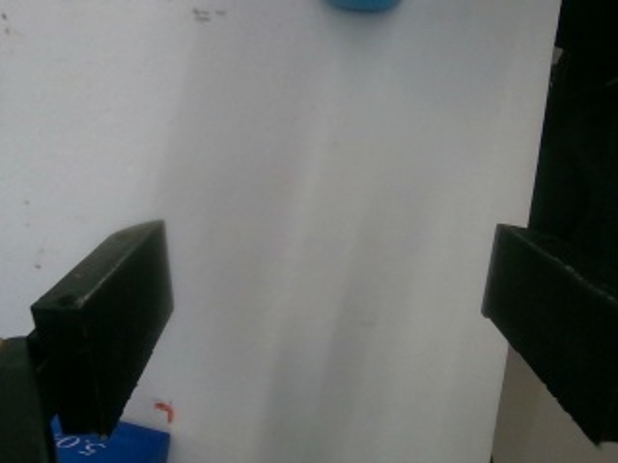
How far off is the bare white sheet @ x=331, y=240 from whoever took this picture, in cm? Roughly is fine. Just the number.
19
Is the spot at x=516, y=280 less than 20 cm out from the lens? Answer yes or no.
yes
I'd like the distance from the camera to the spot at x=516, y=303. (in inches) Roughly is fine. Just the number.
4
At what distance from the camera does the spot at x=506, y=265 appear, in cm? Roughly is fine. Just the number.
10
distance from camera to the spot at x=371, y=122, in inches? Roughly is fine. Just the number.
8
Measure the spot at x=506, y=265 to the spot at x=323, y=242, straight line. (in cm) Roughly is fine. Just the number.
10
